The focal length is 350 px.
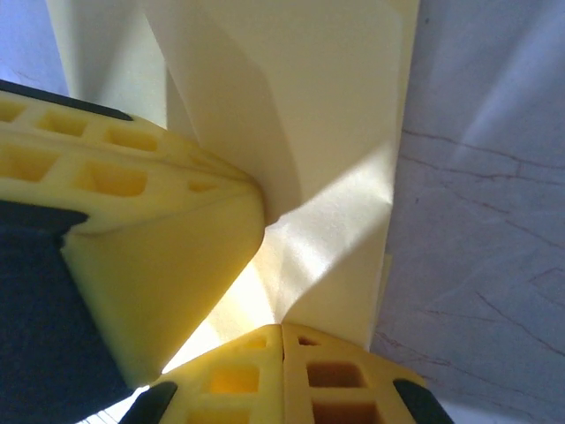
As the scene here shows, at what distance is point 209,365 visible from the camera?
70mm

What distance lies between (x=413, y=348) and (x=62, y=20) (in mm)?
115

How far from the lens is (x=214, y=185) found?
0.064 metres

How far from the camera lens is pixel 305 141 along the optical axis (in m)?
0.064

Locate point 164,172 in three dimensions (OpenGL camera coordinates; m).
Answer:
(-0.020, 0.007, -0.061)

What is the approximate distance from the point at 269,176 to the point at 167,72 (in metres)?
0.033

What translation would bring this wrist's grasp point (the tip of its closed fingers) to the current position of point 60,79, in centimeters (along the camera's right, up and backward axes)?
(-6.4, 7.3, -0.6)

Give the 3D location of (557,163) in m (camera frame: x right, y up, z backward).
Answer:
(0.038, 0.007, -0.047)

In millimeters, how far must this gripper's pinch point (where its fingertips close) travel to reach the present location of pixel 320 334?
15

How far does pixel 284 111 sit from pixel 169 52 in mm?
30

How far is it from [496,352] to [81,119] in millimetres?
90

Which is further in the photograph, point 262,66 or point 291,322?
point 291,322

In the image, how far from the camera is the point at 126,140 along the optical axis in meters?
0.073

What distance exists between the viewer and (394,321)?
0.072m

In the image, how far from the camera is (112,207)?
0.048 metres

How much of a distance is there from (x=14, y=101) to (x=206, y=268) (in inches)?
1.91

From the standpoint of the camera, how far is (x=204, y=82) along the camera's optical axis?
0.233 ft

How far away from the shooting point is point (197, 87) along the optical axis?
0.073 meters

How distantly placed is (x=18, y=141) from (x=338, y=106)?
0.167 feet

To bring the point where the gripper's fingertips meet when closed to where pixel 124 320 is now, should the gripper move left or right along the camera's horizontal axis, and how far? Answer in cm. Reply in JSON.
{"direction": "left", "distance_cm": 2.4}

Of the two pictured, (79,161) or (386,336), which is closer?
(79,161)

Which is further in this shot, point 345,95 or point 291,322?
point 291,322

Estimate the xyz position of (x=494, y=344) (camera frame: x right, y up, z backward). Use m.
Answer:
(0.039, -0.024, -0.062)

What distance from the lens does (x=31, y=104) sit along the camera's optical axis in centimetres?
6.6
